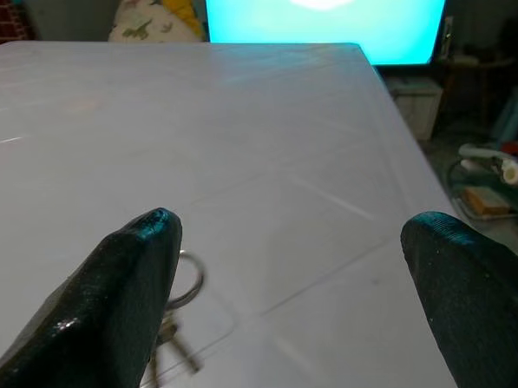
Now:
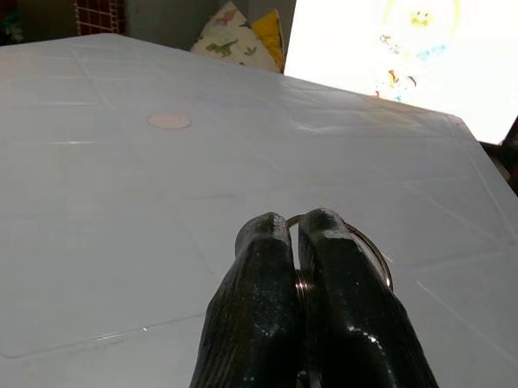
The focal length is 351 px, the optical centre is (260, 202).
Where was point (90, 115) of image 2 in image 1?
[5, 119]
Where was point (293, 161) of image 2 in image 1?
[194, 114]
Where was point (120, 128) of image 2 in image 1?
[34, 123]
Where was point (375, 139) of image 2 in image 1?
[272, 79]
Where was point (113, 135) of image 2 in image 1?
[28, 130]
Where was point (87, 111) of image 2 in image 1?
[1, 116]
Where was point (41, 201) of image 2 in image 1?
out of view
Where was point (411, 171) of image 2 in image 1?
[300, 98]
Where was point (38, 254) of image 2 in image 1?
out of view
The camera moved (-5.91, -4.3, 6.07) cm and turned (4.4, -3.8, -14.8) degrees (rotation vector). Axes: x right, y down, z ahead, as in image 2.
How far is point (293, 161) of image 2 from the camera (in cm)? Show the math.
In image 1: (194, 114)
Lens distortion: small
Corrected for the turn = (194, 114) rotated by (-4.4, 3.8, 14.8) degrees = (239, 132)
Disparity in x = 239 - 293 = -54 px
Pixels from centre = 239 - 260 = -21 px
Depth = (focal length · move right - pixels from centre · move ahead) / disparity = (351 · (-5.91) - (-21) · 6.07) / (-54) = (-2074.41 - (-127.47)) / (-54) = -1946.94 / (-54) = 36.1 cm
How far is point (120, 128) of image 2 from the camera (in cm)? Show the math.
In image 1: (34, 123)
Lens distortion: small
Corrected for the turn = (34, 123) rotated by (-4.4, 3.8, 14.8) degrees = (92, 104)
Disparity in x = 92 - 120 = -28 px
Pixels from centre = 92 - 260 = -168 px
Depth = (focal length · move right - pixels from centre · move ahead) / disparity = (351 · (-5.91) - (-168) · 6.07) / (-28) = (-2074.41 - (-1019.76)) / (-28) = -1054.65 / (-28) = 37.7 cm
